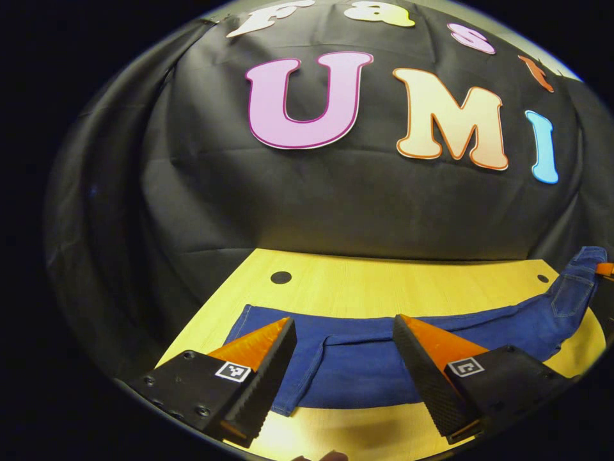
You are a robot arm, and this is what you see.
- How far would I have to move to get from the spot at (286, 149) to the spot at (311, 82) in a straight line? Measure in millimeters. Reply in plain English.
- Roughly 201 mm in a straight line.
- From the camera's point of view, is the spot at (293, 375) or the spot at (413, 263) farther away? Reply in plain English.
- The more distant is the spot at (413, 263).
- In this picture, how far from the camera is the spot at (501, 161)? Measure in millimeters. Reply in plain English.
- I'd estimate 324 mm.
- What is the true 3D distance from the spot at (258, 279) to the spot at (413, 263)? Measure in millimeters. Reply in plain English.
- My estimate is 427 mm.
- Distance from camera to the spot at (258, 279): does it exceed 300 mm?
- Yep.
